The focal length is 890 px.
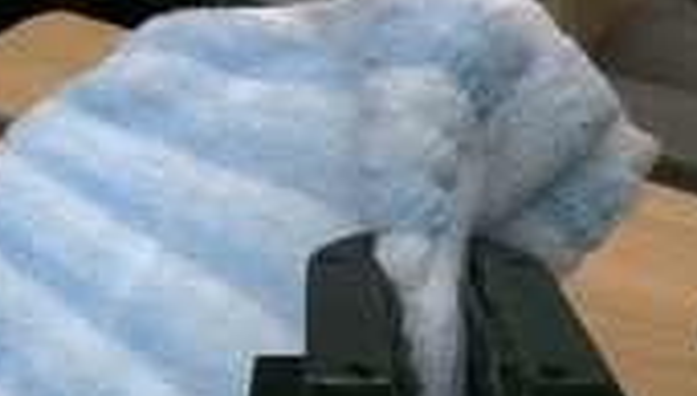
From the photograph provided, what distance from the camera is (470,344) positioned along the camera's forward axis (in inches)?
3.64

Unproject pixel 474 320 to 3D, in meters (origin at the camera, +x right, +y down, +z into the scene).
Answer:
(0.013, 0.013, 0.091)

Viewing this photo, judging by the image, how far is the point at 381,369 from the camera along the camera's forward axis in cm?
7.8

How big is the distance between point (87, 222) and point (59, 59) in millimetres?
498

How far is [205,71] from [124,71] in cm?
1.9

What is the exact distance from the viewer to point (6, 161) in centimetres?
17.4

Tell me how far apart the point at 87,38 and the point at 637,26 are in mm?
1379

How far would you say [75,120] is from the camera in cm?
18.2

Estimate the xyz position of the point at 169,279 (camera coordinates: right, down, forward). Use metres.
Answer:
(-0.030, 0.014, 0.148)

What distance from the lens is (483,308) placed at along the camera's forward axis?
0.092m

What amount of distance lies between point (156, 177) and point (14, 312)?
1.43 inches

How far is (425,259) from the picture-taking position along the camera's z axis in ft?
0.319

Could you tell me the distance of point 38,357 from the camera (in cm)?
13.9

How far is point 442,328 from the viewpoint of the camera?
92mm

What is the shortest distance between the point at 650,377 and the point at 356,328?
1.026 ft

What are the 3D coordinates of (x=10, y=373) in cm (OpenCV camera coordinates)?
(-5.3, 2.8, 13.7)

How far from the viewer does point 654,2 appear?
1845 mm
